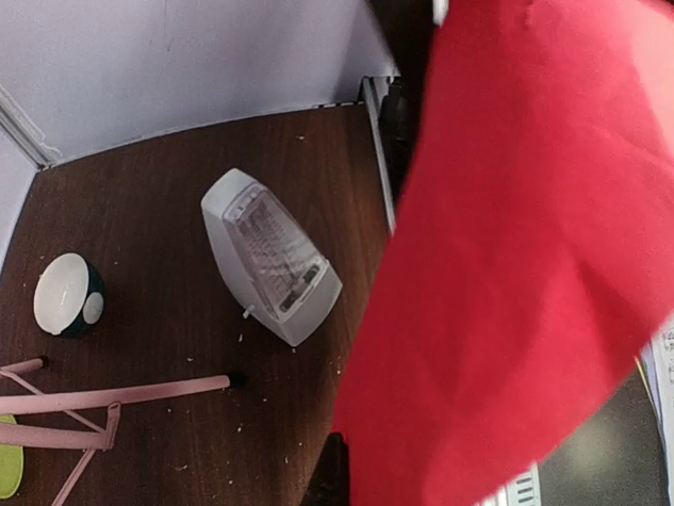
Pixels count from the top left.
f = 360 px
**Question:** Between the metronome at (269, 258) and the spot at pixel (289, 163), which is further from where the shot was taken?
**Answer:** I'd go with the spot at pixel (289, 163).

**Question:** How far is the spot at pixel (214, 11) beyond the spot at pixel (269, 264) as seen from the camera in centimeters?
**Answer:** The spot at pixel (214, 11) is 14.7 cm farther back.

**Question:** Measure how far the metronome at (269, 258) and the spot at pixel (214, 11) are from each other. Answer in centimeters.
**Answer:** Best guess: 42.1 cm.

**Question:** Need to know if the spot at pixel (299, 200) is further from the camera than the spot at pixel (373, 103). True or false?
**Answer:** False

